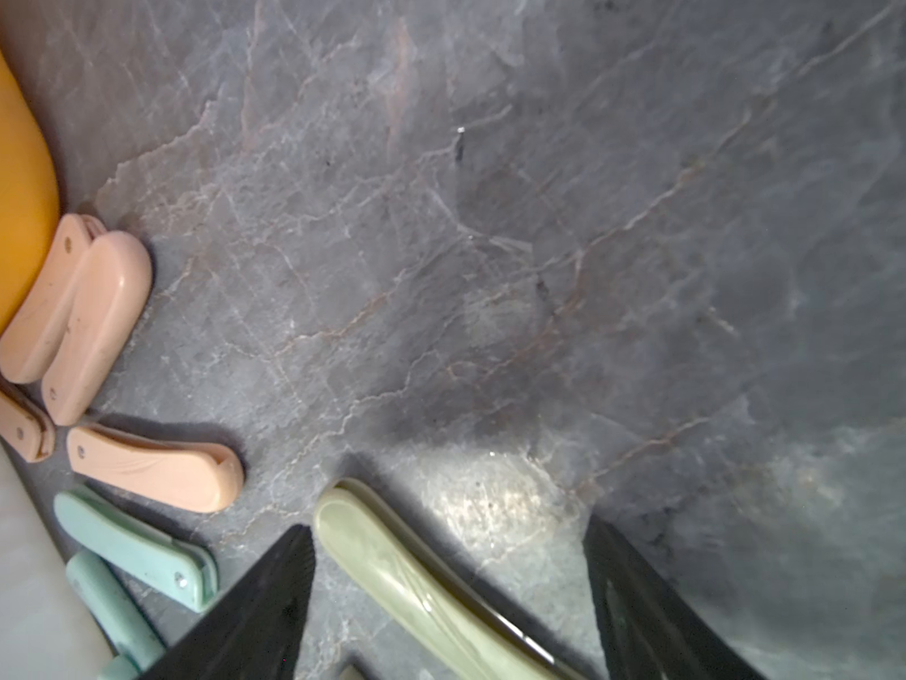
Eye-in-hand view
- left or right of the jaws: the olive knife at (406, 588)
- left
